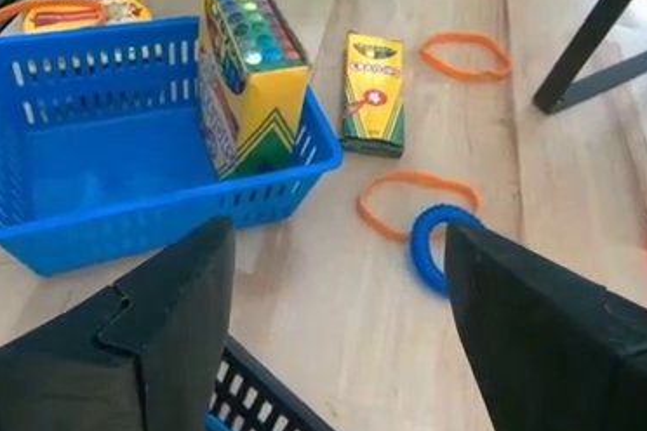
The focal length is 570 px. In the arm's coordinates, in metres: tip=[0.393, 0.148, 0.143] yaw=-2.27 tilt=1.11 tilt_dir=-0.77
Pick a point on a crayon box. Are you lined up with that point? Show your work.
Crayon box: at (253, 72)
Spot straight below the gripper: (285, 408)
Gap right in the image ≈ -0.022 m
Gap up in the image ≈ 0.108 m
Image right, in the arm's axes = (cos(yaw), sin(yaw)) = (cos(-2.27), sin(-2.27)) = (-0.644, -0.765)
Image up, in the arm's axes = (-sin(yaw), cos(yaw)) = (0.765, -0.644)
Move = gap right × image right + gap up × image up = -0.022 × (-0.644, -0.765) + 0.108 × (0.765, -0.644) = (0.097, -0.053) m
New position = tip + move = (0.393, 0.148) + (0.097, -0.053) = (0.490, 0.095) m
Length of the move = √(0.097² + (-0.053)²) = 0.111 m
Lined up (within 0.02 m)? 0.111 ≥ 0.02, so no
